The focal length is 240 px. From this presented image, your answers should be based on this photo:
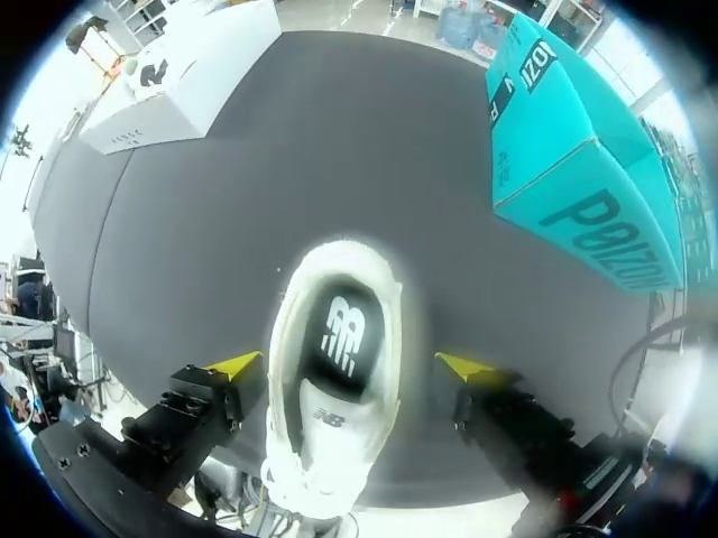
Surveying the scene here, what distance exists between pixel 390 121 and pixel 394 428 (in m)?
0.341

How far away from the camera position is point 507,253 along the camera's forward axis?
220mm

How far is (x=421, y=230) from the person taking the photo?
22.3 cm

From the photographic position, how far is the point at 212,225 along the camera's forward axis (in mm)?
228

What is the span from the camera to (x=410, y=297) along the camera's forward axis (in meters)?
0.218

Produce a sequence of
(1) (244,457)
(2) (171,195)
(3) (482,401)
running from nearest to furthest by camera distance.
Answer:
1. (3) (482,401)
2. (1) (244,457)
3. (2) (171,195)

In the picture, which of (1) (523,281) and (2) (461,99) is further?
(2) (461,99)

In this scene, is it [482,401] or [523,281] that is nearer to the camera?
[482,401]

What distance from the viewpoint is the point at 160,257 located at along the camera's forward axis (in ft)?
0.743

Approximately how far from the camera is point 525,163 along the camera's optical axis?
0.156 meters

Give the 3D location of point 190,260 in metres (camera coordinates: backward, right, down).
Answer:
(-0.225, -0.185, -0.013)

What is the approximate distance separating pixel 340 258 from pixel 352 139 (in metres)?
0.188

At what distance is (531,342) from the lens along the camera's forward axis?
210mm

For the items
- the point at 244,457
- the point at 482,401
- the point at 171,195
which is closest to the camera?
the point at 482,401

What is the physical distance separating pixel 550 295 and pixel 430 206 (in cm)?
19.0

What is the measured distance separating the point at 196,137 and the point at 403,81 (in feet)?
0.970

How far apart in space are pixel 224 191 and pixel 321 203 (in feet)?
0.383

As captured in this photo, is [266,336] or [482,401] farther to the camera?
[266,336]

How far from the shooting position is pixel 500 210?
21.4 cm

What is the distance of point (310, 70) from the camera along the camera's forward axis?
247 millimetres

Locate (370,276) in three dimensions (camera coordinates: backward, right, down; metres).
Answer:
(-0.109, 0.009, 0.002)

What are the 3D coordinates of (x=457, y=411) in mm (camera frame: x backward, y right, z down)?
(-75, 42, 55)

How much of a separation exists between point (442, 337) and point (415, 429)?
0.348ft
